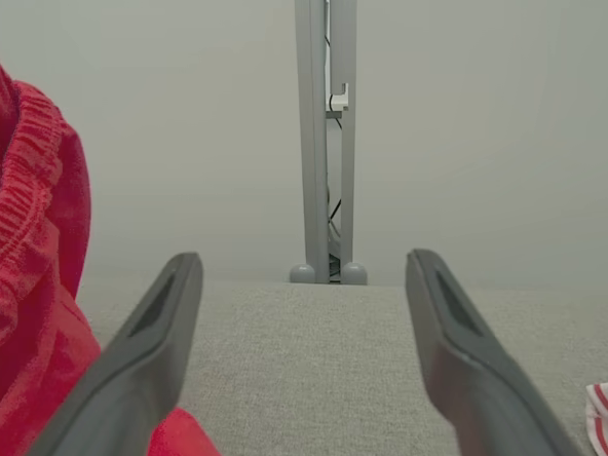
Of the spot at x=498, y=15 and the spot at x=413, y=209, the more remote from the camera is the spot at x=413, y=209.
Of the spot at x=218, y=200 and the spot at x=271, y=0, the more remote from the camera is the spot at x=218, y=200.
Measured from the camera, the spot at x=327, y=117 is 678 millimeters away.
